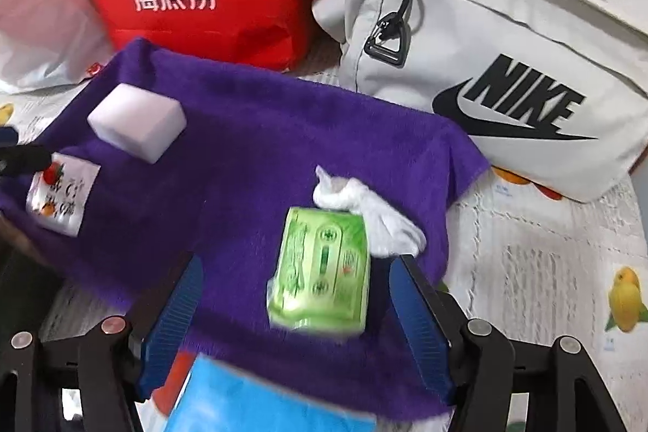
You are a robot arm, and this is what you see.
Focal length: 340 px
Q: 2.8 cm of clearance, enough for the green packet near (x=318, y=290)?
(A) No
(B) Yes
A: A
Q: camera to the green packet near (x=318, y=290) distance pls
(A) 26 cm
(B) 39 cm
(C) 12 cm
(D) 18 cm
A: D
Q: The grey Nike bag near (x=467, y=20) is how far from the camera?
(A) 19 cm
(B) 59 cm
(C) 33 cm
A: A
